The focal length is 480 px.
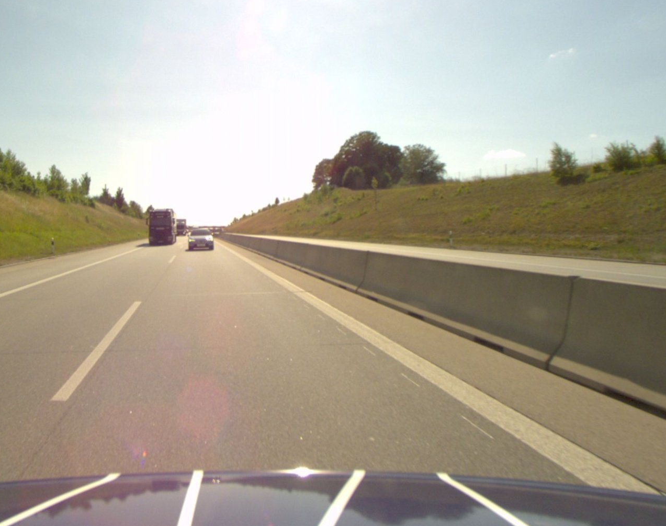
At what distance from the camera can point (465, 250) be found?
33.9m

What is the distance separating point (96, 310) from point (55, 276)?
8.40m

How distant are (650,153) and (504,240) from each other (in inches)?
514

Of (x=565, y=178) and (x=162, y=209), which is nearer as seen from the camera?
(x=565, y=178)

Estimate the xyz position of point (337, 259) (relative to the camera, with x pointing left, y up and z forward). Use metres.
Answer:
(0.08, 0.12, 13.68)

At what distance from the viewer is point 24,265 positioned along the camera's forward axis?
822 inches

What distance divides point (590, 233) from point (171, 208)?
3410cm

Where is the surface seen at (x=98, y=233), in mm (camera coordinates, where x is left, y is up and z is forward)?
(28052, 3298, 51818)

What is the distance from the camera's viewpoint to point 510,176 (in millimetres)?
56444

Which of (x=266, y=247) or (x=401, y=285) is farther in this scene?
(x=266, y=247)

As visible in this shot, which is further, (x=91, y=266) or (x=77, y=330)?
(x=91, y=266)

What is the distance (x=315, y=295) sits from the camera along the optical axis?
11.8 m

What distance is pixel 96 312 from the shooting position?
892cm

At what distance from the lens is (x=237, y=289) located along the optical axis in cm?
1258

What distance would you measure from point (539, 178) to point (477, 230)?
37.7ft

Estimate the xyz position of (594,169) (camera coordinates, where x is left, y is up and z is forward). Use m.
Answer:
(-18.13, 7.15, 41.91)

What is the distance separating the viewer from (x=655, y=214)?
29072 mm

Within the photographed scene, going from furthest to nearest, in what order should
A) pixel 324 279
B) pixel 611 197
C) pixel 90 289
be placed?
pixel 611 197 > pixel 324 279 > pixel 90 289

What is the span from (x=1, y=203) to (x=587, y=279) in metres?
36.3

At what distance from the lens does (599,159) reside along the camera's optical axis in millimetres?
46239

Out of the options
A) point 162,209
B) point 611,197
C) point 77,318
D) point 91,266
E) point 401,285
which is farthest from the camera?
point 162,209

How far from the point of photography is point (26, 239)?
28313mm

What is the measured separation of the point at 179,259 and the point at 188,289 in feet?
40.3
